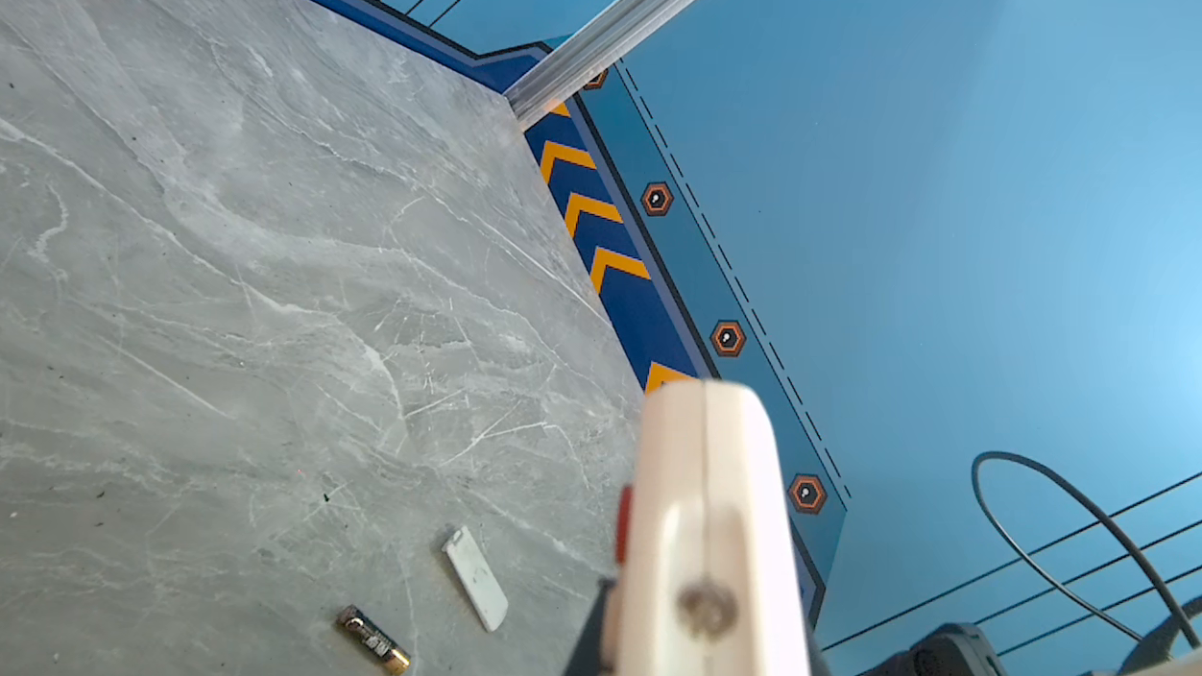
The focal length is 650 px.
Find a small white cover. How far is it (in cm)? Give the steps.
Location: (474, 579)
Edges: (451, 532), (500, 624)
Span in the image = sqrt((500 - 451)^2 + (624 - 532)^2) = 104 px
Actual span: about 6.4 cm
Distance from the camera = focal length * actual span / span in the image = 650 * 6.4 / 104 = 40.0 cm
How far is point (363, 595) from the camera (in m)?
0.348
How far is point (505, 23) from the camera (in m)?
0.792
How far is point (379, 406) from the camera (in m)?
0.422
